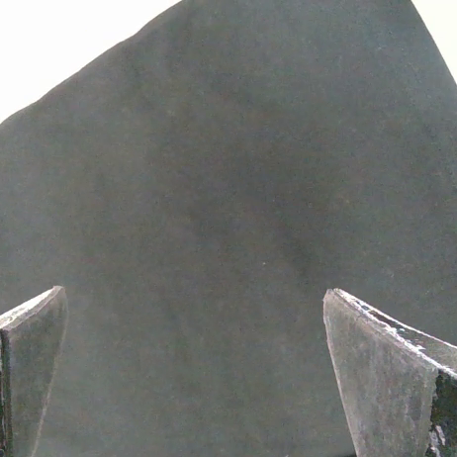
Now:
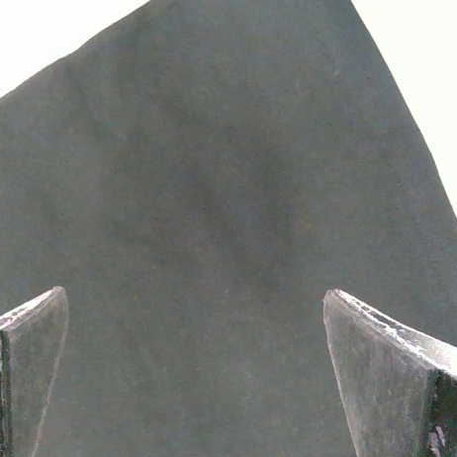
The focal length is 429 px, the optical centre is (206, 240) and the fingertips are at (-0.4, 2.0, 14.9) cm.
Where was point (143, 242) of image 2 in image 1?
[186, 214]
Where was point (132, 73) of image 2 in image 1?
[183, 54]
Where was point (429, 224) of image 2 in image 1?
out of view
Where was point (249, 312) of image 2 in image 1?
[286, 285]
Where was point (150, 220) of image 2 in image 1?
[193, 192]
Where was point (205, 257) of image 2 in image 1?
[244, 230]
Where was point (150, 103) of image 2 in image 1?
[198, 82]
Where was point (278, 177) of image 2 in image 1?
[318, 152]
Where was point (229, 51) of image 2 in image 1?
[274, 31]
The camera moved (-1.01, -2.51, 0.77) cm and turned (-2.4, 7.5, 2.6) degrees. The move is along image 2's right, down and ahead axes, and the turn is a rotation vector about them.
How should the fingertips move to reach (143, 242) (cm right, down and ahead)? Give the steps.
Match in image 1: (186, 214)
Lens distortion: small
Without the rotation = (186, 214) rotated by (2.4, -7.5, -2.6) degrees = (127, 198)
Shift in y = 198 - 242 = -44 px
Pixels from centre = 198 - 240 = -42 px
Depth = (focal length × move down - pixels from centre × move ahead) / shift = (429 × (-2.51) - (-42) × 0.77) / (-44) = (-1076.79 - (-32.34)) / (-44) = -1044.45 / (-44) = 23.7 cm
Right of the camera = (x - centre x) × depth / focal length = (143 - 206) × 23.7 / 429 = -3.5 cm
Down from the camera = (y - centre y) × depth / focal length = (242 - 240) × 23.7 / 429 = 0.1 cm
From the fingertips = (right, down, depth) - fingertips = (-3.5, 0.1, 23.7) - (-0.4, 2.0, 14.9) = (-3.1, -1.9, 8.8) cm
Between the fingers? no
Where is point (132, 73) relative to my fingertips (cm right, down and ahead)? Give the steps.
Match in image 1: (183, 54)
Lens distortion: small
Without the rotation = (183, 54) rotated by (2.4, -7.5, -2.6) degrees = (116, 31)
Shift in y = 31 - 73 = -42 px
Pixels from centre = 31 - 240 = -209 px
Depth = (focal length × move down - pixels from centre × move ahead) / shift = (429 × (-2.51) - (-209) × 0.77) / (-42) = (-1076.79 - (-160.93)) / (-42) = -915.86 / (-42) = 21.8 cm
Right of the camera = (x - centre x) × depth / focal length = (132 - 206) × 21.8 / 429 = -3.8 cm
Down from the camera = (y - centre y) × depth / focal length = (73 - 240) × 21.8 / 429 = -8.5 cm
From the fingertips = (right, down, depth) - fingertips = (-3.8, -8.5, 21.8) - (-0.4, 2.0, 14.9) = (-3.4, -10.5, 6.9) cm
Between the fingers? no
